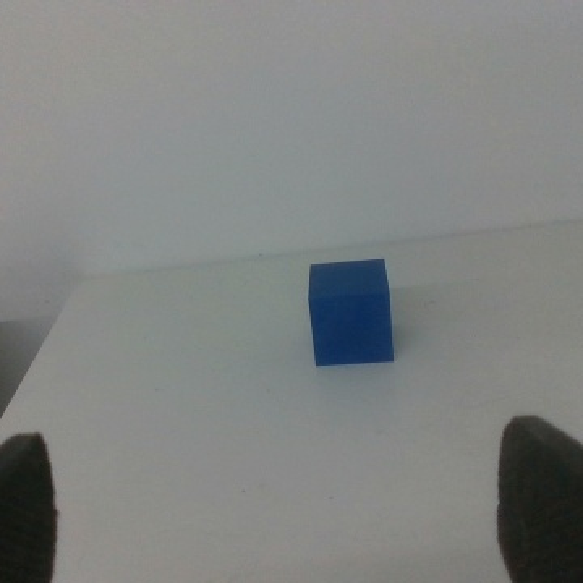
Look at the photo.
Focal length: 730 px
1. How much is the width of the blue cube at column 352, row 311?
~4.9 centimetres
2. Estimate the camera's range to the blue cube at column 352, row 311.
~45.4 centimetres
